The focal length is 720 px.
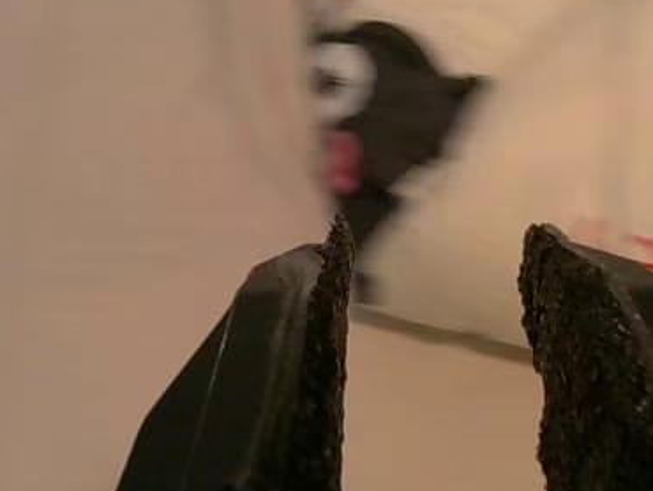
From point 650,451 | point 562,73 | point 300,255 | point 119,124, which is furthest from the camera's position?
point 119,124

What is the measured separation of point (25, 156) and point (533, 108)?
29.7 cm

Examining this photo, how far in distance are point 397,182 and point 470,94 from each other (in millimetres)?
72

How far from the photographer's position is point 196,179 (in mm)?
429

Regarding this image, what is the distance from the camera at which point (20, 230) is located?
0.41 metres

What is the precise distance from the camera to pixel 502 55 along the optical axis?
1.376 feet

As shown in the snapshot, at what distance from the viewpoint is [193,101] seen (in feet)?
1.51

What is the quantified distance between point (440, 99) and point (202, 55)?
17.6 centimetres

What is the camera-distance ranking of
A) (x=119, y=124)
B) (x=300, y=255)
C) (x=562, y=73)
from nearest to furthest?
(x=300, y=255) < (x=562, y=73) < (x=119, y=124)

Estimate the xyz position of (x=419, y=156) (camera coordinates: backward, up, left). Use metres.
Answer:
(-0.387, 0.050, -0.052)

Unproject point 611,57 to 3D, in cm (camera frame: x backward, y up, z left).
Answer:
(-37.1, 10.2, -15.6)

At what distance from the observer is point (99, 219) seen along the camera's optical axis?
412 mm

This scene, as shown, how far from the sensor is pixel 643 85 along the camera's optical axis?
0.36 m

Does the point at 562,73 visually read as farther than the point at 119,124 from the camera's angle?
No

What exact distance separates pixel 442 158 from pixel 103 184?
19.9cm

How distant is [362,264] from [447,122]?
96 mm

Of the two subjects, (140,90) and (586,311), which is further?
(140,90)

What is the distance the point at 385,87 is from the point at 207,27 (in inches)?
6.16

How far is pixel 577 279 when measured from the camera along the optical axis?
0.281 ft

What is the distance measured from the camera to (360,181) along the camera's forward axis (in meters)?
0.40

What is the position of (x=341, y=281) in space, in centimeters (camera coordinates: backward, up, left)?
(-9.7, -0.5, -0.2)

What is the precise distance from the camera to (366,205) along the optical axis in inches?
15.49

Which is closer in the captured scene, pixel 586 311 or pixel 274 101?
pixel 586 311
